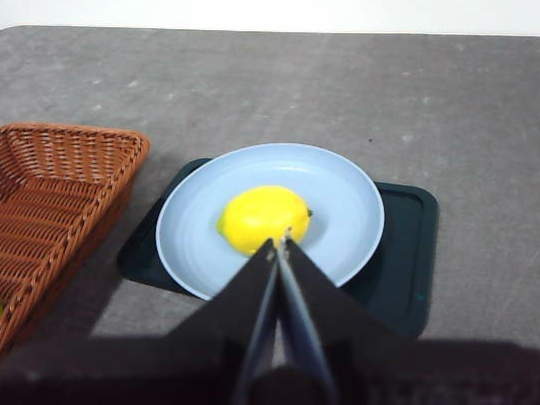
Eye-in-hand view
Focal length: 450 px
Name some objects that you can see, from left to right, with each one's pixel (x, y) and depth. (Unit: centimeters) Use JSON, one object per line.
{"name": "yellow lemon", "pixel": [254, 216], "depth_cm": 35.8}
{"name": "light blue plate", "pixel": [346, 228], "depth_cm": 40.1}
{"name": "black tray", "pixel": [394, 286], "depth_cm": 35.8}

